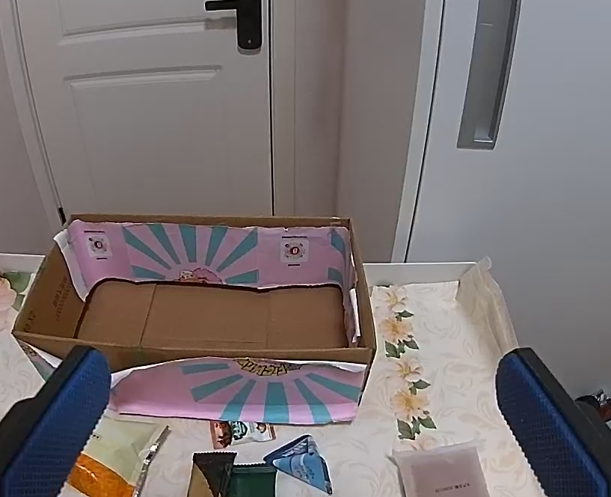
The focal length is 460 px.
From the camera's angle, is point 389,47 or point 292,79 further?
point 292,79

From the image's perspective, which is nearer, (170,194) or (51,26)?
(51,26)

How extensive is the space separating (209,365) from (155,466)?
11.6 centimetres

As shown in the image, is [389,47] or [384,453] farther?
[389,47]

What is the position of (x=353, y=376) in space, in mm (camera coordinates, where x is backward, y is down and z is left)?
(-362, 104, -39)

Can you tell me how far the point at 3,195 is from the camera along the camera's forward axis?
1.154 metres

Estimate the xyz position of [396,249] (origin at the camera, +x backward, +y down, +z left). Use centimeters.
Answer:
(-54.7, 0.2, -11.0)

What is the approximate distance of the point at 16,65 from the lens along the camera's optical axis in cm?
108.6

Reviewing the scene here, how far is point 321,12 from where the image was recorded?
3.487ft

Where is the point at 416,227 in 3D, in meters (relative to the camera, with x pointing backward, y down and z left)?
(-0.528, -0.024, -0.131)

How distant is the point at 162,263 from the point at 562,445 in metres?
0.471

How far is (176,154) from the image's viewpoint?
1314 mm

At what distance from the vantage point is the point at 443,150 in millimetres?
465

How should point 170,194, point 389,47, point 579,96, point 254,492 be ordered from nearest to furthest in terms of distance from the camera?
point 254,492 → point 579,96 → point 389,47 → point 170,194

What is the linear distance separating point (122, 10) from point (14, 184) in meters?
0.629

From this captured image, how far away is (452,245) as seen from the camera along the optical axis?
547mm

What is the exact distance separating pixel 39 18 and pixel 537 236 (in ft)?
4.329

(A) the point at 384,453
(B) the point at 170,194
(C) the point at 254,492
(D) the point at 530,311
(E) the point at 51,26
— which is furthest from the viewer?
(B) the point at 170,194

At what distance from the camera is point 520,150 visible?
466 mm

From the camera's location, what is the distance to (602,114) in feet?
1.430

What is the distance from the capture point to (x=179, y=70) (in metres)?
1.154

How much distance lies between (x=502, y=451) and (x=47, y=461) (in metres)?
0.402

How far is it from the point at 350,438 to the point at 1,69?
1.333 meters
